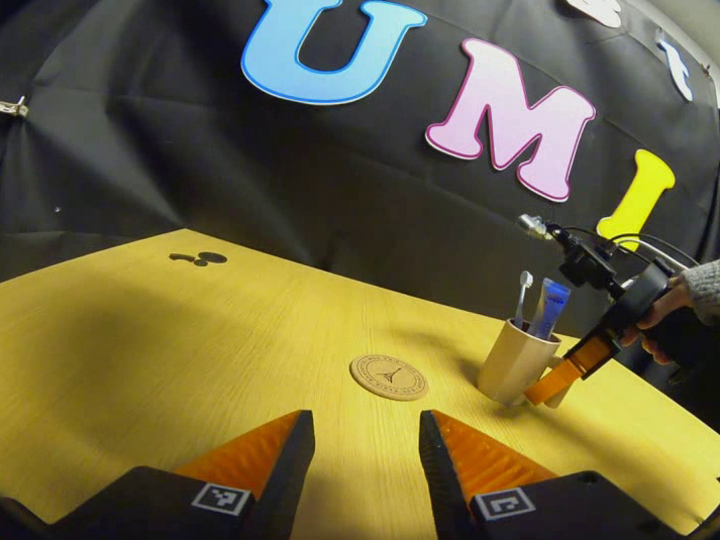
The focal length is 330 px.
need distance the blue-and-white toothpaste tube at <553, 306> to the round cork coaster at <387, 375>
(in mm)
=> 212mm
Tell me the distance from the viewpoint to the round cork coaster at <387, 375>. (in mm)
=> 330mm
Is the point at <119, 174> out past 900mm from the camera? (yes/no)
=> no
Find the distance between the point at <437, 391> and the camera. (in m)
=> 0.330m
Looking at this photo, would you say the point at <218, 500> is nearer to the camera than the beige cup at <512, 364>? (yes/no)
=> yes
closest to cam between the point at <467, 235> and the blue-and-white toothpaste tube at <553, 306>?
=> the blue-and-white toothpaste tube at <553, 306>
